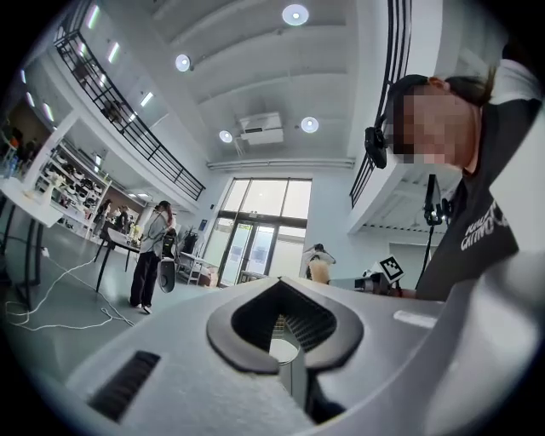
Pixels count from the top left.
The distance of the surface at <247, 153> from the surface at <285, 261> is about 4.9m.
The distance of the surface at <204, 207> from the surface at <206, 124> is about 3.7m.
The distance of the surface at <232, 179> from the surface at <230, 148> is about 1.5m.
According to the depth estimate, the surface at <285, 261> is 3.8m from the camera.
